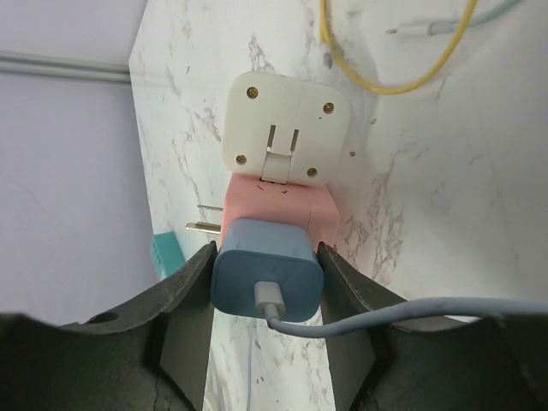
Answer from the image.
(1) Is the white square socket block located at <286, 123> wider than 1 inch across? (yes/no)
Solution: Yes
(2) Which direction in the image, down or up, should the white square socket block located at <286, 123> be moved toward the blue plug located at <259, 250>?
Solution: Down
